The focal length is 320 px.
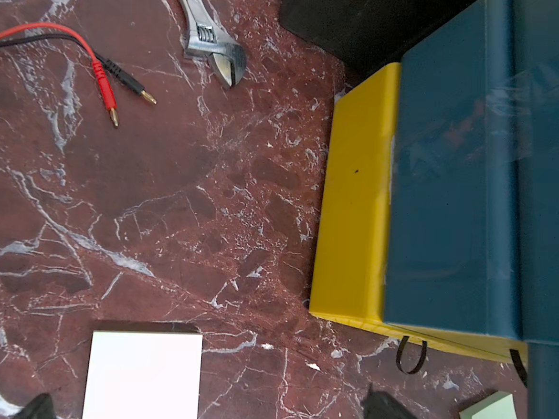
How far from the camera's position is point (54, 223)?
191mm

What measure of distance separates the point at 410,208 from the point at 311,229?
98 mm

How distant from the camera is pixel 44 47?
208 mm

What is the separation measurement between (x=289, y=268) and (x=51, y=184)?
203 millimetres

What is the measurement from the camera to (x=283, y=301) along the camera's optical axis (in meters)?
0.284

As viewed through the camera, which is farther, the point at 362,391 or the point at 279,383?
the point at 362,391

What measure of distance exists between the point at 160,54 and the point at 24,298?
207 millimetres

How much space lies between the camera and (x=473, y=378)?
40.9 cm

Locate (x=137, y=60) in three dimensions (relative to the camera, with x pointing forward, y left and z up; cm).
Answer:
(24.8, 11.7, 11.4)

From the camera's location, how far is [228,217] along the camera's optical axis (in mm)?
269

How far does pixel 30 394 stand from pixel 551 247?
0.943 ft

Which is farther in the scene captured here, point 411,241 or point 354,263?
point 354,263

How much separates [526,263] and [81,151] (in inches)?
10.50

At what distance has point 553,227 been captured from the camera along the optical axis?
17.7 cm

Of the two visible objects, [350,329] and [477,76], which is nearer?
[477,76]

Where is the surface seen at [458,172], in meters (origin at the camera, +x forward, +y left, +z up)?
(0.220, -0.102, 0.020)

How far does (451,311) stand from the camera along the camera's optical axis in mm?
193

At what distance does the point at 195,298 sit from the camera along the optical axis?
0.785ft

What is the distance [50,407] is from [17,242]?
0.482ft

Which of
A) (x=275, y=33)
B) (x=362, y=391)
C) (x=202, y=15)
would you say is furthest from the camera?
(x=275, y=33)

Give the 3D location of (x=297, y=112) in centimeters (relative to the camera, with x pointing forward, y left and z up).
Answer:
(33.5, -1.3, 9.0)

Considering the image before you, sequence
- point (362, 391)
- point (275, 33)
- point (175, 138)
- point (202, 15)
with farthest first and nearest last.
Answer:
point (275, 33) → point (362, 391) → point (202, 15) → point (175, 138)

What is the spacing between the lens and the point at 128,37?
0.247 meters
